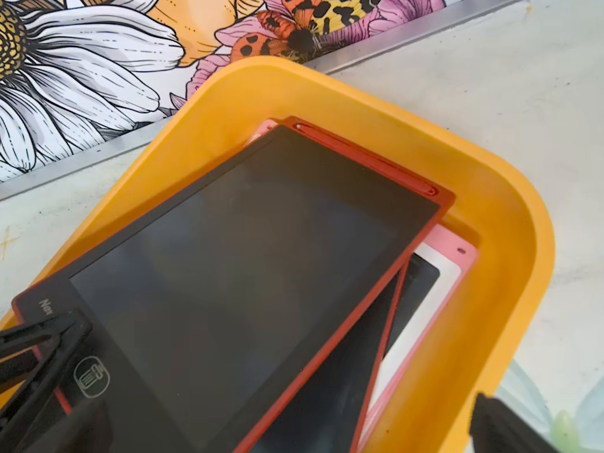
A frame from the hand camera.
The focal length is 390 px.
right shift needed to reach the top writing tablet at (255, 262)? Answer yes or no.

No

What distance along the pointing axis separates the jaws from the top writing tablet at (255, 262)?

Roughly 11.9 cm

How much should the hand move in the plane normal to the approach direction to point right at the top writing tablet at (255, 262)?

2.2 cm to the left / 4.4 cm down

